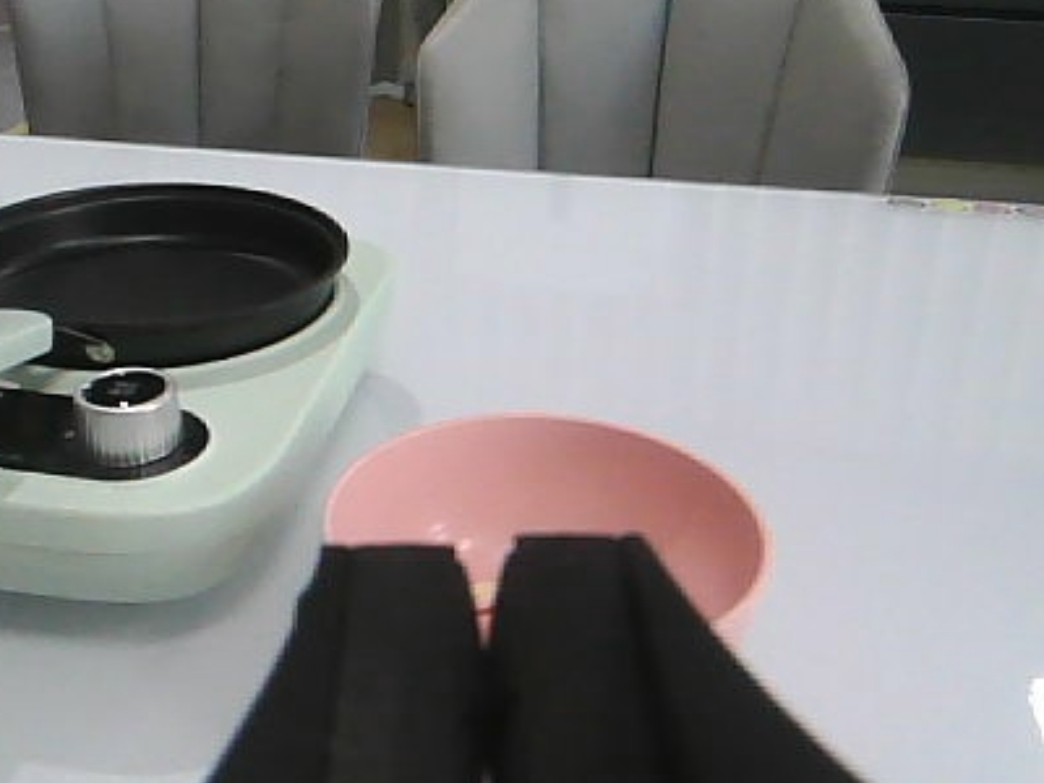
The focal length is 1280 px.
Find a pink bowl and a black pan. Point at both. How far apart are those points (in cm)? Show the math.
Pink bowl: pixel (476, 484), depth ≈ 43.0 cm
Black pan: pixel (163, 275), depth ≈ 56.0 cm
Offset across the image ≈ 15.2 cm
Depth offset = 56.0 − 43.0 = 13.0 cm
Straight-line distance = √(offset across the image² + depth offset²) = √(15.2² + 13.0²) = 20.0 cm
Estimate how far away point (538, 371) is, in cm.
61.4
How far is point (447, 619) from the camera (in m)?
0.099
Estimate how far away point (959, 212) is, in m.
0.860
